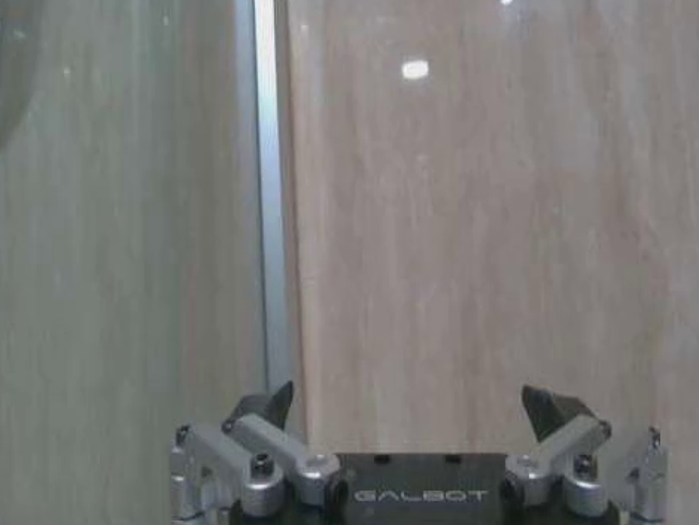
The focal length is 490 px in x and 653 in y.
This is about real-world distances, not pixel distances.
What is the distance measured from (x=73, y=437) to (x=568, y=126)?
626 millimetres

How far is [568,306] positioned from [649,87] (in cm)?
20.5

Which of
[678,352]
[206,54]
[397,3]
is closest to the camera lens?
[206,54]

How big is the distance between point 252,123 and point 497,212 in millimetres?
288

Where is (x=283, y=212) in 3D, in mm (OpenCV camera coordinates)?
(-73, -41, 545)

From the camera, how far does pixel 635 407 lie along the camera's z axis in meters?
0.491

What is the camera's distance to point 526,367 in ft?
1.713

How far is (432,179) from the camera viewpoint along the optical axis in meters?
0.567

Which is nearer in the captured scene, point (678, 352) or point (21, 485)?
point (678, 352)

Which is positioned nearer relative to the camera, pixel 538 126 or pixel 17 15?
pixel 538 126

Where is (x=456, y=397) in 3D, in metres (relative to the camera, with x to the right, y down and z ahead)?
(0.120, 0.114, 0.537)

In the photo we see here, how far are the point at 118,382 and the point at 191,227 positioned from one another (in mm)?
226

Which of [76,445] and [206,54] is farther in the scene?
[76,445]

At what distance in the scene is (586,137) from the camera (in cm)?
52.3

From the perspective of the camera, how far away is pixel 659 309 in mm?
493

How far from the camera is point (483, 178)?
55.4 cm

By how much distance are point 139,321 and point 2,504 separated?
10.69 inches

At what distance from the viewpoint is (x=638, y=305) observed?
49.9 cm

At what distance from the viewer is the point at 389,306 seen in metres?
0.569

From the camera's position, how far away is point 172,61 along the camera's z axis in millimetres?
407

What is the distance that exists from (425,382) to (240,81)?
317mm

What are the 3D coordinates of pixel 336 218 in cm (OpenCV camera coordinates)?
(-1.7, -3.9, 58.8)

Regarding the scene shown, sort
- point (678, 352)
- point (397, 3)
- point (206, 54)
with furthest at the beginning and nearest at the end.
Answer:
point (397, 3), point (678, 352), point (206, 54)
